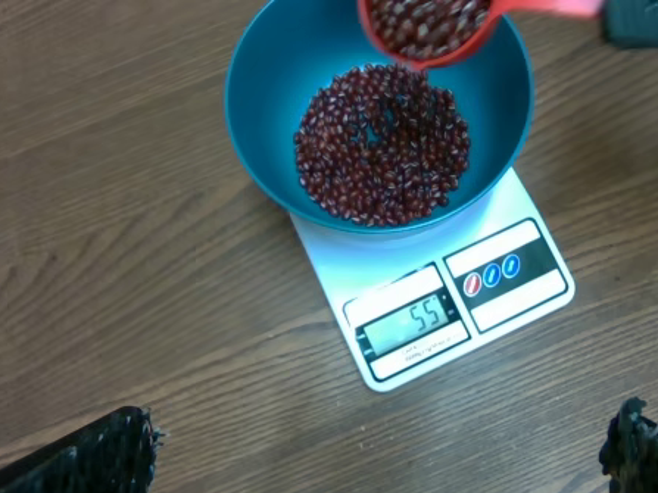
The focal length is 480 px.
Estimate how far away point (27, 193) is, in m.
0.36
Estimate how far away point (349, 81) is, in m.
0.33
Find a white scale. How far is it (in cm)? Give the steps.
Position in the image: (437, 287)
Edges: (331, 307), (538, 213)
Size in the image = sqrt((538 - 331)**2 + (307 - 213)**2) = 227 px
Actual size ~ 15.2 cm
Depth = focal length * actual size / size in the image = 480 * 15.2 / 227 = 32.1 cm
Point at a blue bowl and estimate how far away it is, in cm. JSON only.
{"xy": [303, 43], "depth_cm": 30.5}
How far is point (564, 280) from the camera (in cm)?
31.6
